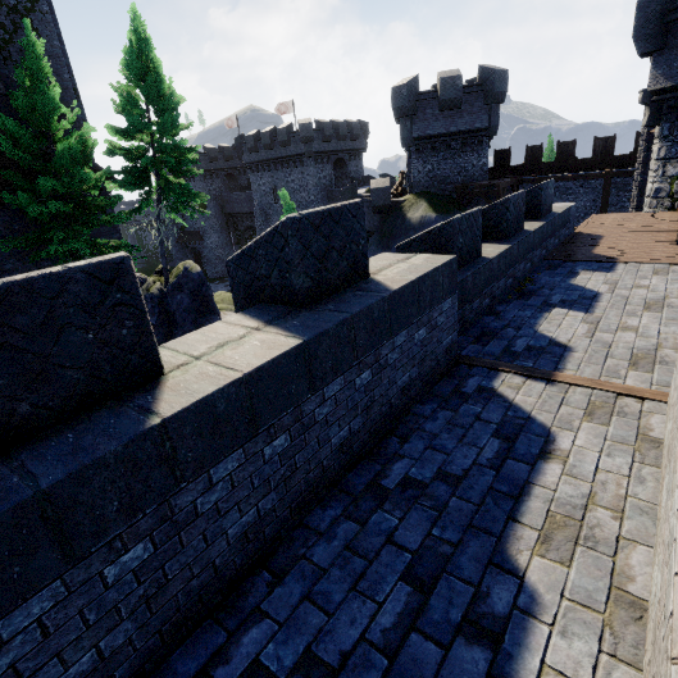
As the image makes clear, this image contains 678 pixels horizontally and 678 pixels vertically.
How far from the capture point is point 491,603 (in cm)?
307

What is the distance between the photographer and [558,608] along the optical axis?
299 centimetres

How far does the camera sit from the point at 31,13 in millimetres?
20284

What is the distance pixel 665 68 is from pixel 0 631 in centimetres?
2248

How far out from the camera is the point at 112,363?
116 inches

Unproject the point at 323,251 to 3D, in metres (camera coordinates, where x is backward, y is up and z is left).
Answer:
(-4.58, 0.99, 0.18)

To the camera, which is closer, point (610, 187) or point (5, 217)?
point (5, 217)

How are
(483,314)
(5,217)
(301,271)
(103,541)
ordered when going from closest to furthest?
(103,541) < (301,271) < (483,314) < (5,217)

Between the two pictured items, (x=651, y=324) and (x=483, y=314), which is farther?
(x=483, y=314)

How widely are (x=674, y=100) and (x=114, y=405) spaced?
69.1 feet

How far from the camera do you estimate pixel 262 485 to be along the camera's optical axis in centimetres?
348

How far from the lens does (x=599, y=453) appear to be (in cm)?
435

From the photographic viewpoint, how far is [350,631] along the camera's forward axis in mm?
2982

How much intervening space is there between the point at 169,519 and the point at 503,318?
696 centimetres

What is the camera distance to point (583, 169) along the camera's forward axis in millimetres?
26020

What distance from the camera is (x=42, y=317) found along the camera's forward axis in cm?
255

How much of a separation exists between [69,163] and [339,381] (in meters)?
18.6

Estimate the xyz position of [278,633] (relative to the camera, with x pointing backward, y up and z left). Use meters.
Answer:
(-3.01, -2.13, 0.44)

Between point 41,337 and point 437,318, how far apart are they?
458 centimetres

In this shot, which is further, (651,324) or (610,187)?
(610,187)

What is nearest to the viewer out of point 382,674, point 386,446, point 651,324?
point 382,674

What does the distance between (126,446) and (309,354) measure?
1.67m

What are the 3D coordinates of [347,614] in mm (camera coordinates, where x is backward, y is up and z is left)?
(-3088, -2038, -64)
